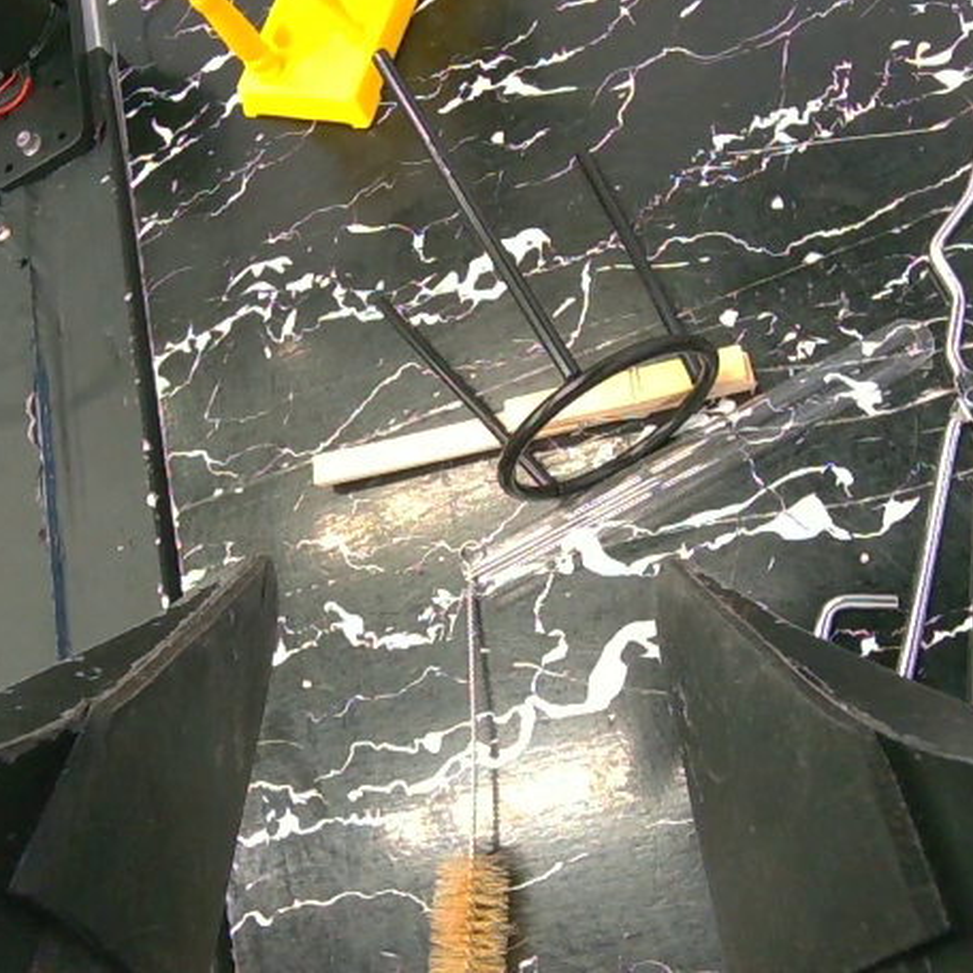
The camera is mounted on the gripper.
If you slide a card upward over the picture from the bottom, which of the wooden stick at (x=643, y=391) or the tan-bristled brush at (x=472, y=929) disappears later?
the wooden stick
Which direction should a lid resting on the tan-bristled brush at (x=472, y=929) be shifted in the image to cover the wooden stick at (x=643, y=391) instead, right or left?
right
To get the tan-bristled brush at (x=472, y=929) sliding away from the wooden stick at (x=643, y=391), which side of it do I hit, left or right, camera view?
right
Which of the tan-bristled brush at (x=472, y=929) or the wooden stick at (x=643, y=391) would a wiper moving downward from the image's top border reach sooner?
the wooden stick
